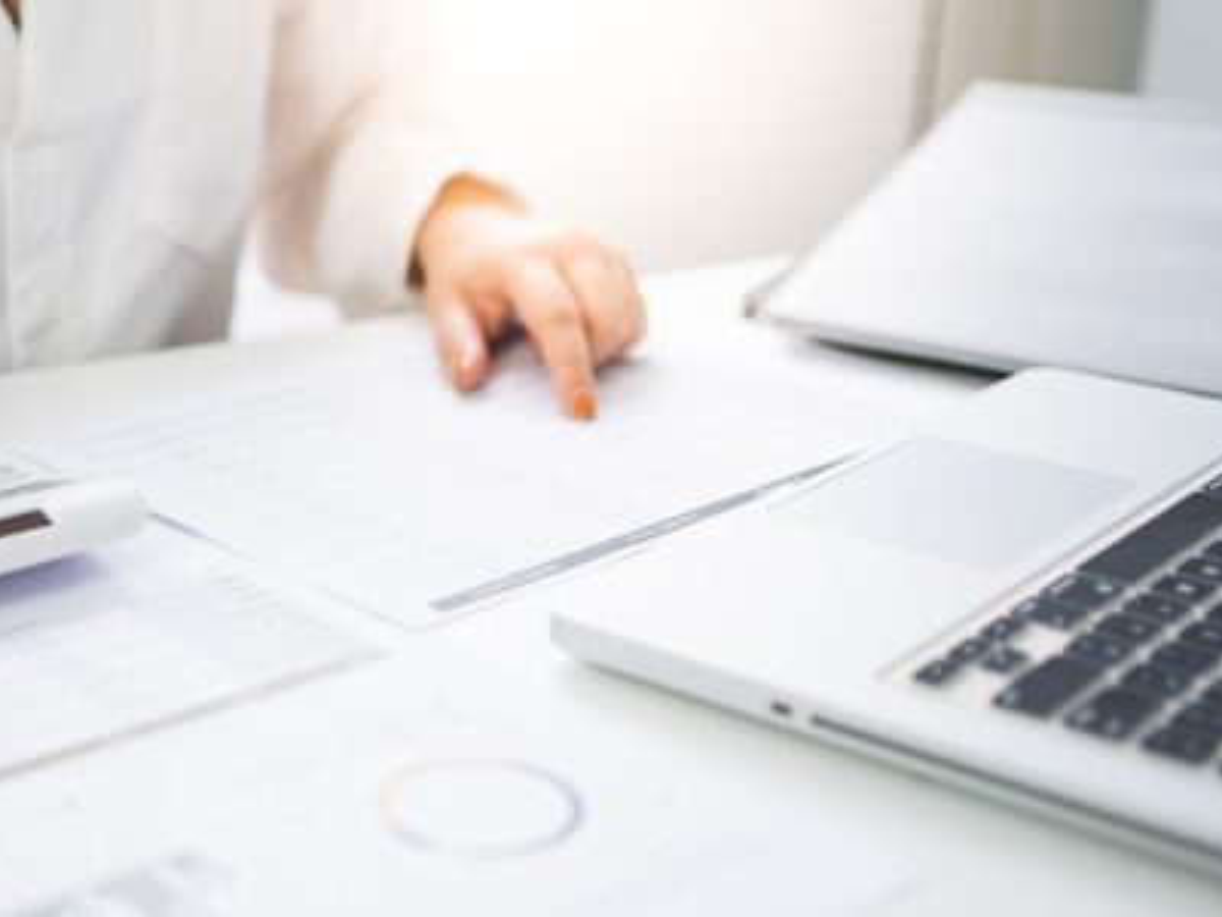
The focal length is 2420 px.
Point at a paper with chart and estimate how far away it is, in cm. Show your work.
Location: (462, 469)
Endpoints: (59, 463), (890, 426)
Span in pixels = sqrt((890 - 59)**2 + (463 - 426)**2) = 832 px
Actual span ~ 28.2 cm
Distance = focal length * actual span / span in pixels = 2420 * 28.2 / 832 = 82.0 cm
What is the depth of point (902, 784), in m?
0.601
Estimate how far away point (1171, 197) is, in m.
0.941
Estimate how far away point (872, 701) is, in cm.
60.1
